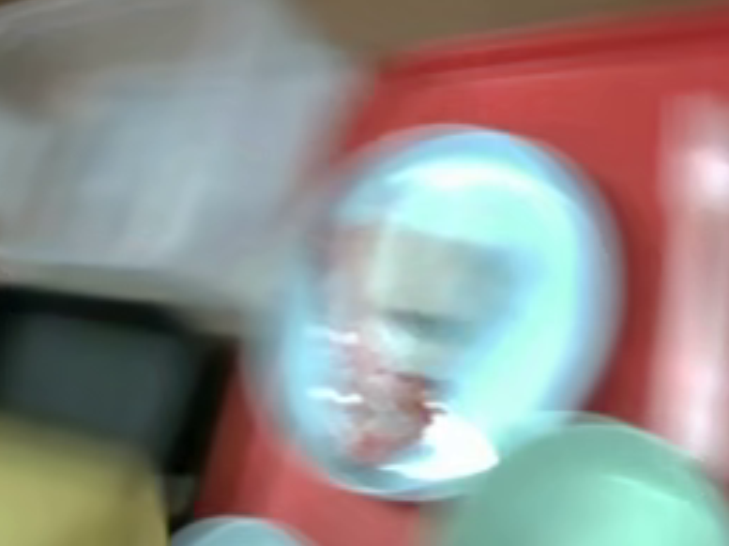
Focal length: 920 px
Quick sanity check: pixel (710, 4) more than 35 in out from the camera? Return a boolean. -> false
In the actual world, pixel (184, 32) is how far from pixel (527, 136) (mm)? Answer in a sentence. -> A string stretched from pixel (184, 32) to pixel (527, 136) would measure 249 mm.
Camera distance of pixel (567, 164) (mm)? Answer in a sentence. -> Pixel (567, 164) is at a depth of 440 mm.
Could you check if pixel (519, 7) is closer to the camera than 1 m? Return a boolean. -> true
